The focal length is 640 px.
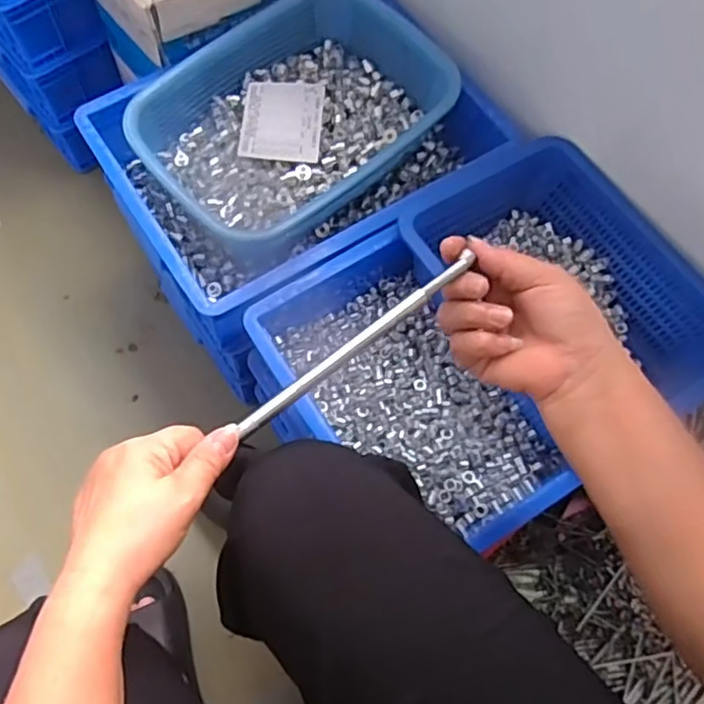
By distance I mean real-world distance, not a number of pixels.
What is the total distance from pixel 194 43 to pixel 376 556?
24.24 inches

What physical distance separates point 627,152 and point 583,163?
45mm

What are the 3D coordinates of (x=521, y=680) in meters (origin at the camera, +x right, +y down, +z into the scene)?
(0.102, 0.202, 0.396)

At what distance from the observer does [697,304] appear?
67.1 centimetres

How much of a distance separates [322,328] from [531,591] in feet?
1.223

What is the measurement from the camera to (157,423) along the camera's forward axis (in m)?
0.905

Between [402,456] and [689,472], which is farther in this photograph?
[402,456]

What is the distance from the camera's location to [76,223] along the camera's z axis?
0.981 metres

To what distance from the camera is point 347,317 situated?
717 mm

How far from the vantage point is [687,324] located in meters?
0.686

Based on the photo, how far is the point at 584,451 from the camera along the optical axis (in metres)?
0.415

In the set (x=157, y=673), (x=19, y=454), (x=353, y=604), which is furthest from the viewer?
(x=19, y=454)

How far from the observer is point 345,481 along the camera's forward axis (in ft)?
1.358

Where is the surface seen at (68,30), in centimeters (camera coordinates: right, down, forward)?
(-38.5, -43.1, 84.3)

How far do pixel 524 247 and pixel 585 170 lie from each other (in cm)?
9.8

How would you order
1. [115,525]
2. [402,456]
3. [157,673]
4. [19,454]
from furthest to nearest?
[19,454] > [402,456] > [157,673] > [115,525]

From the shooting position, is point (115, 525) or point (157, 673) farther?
point (157, 673)

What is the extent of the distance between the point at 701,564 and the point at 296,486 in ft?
0.768

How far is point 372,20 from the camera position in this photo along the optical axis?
2.522 ft

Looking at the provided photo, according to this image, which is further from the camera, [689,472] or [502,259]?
[502,259]

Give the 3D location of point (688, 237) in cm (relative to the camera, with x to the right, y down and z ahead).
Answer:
(34.4, -11.7, 69.8)

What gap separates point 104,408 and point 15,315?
0.676ft

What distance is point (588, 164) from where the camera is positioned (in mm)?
710
